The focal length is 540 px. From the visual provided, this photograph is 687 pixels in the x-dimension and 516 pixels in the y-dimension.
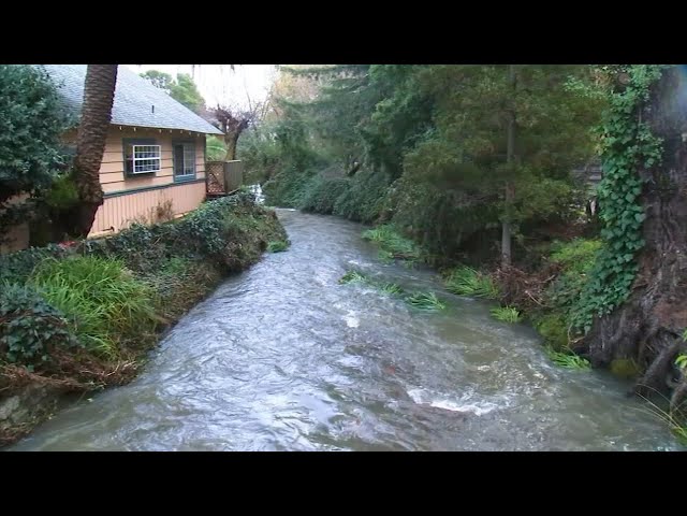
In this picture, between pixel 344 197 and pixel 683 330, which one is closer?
pixel 683 330

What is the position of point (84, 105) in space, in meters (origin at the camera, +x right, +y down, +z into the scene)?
(-4.59, -2.69, 9.53)

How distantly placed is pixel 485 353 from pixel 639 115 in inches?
150

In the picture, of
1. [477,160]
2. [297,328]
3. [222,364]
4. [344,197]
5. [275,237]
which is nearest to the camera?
[222,364]

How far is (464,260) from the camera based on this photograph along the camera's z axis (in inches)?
521

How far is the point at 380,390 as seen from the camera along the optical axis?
6.69 metres

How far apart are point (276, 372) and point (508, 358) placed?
11.0 feet

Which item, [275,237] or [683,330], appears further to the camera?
[275,237]

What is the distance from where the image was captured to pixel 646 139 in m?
6.63

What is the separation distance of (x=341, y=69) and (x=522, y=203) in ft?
51.6

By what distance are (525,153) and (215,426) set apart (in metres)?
8.40

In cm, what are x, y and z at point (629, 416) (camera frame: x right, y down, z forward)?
(318, 176, 599)

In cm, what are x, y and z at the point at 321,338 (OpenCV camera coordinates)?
(-35, 127, 858)

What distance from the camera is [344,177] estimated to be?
89.0 ft

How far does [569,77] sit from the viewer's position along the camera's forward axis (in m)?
9.58

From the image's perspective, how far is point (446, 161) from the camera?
1091 centimetres

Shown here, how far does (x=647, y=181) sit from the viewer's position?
681cm

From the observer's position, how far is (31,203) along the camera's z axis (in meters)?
8.62

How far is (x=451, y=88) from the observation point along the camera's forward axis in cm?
1083

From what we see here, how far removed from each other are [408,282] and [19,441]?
28.7 ft

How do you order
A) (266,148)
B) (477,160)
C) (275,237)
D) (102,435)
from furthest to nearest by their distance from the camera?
1. (266,148)
2. (275,237)
3. (477,160)
4. (102,435)

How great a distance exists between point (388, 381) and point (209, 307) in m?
4.55

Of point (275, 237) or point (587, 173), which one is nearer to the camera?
point (587, 173)
